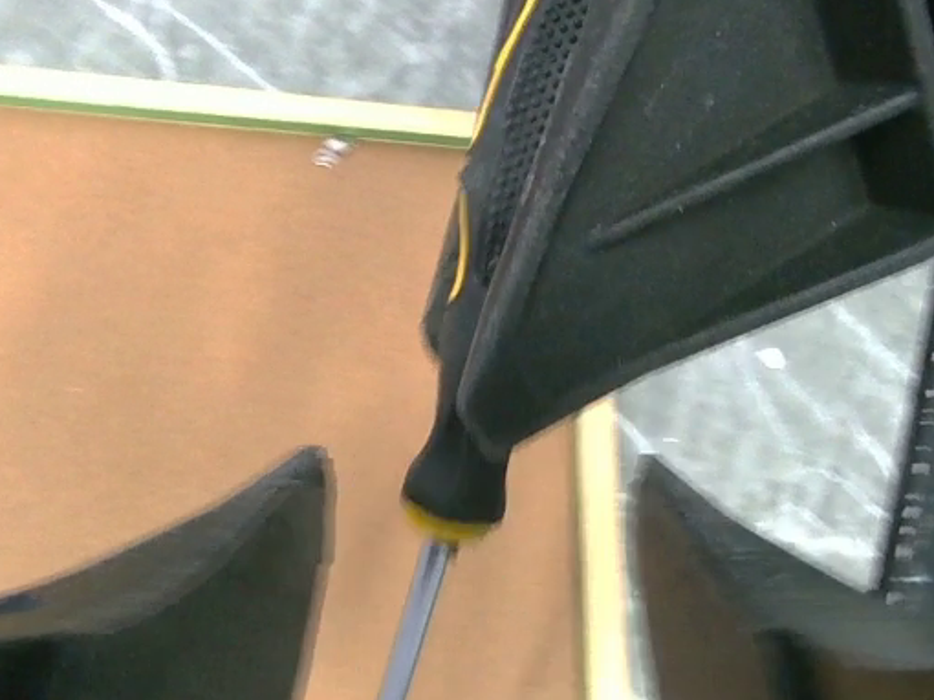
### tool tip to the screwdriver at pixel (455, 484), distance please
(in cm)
1.4 cm from the fingertips.

